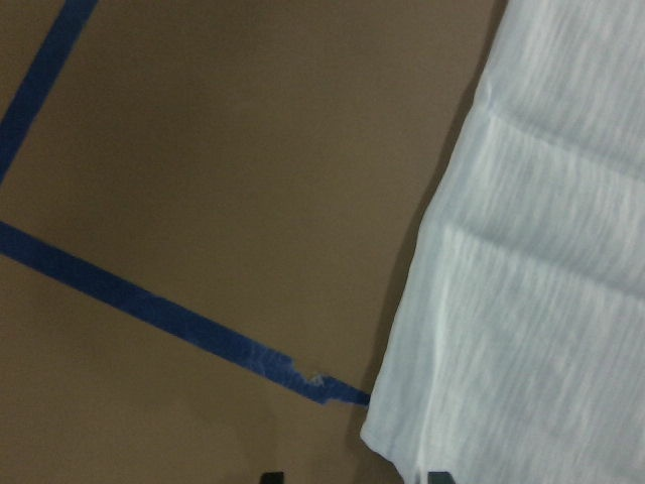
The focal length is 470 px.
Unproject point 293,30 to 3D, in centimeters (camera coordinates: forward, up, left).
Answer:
(16.8, 7.7, 1.0)

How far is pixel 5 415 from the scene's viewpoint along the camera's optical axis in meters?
0.16

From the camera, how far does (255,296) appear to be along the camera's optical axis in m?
0.16

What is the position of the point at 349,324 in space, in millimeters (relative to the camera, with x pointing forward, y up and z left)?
(165, -28, -9)

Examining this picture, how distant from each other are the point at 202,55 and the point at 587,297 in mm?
164

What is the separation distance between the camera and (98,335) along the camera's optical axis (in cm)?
16.1

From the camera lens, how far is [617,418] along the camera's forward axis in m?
0.17

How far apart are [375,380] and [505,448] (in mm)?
53

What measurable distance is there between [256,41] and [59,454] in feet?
0.52

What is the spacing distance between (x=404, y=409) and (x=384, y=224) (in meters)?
0.07

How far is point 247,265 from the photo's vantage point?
0.540 feet

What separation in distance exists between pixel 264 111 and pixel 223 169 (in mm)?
26

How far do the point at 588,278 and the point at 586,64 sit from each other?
8.0cm

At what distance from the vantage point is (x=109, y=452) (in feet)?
0.53

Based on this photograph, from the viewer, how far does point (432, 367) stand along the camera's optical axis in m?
0.17

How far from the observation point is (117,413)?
16.0 centimetres

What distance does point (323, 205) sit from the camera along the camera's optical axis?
16.7cm

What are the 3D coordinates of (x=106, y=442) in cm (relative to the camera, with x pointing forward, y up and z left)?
(16.0, -6.8, 7.4)
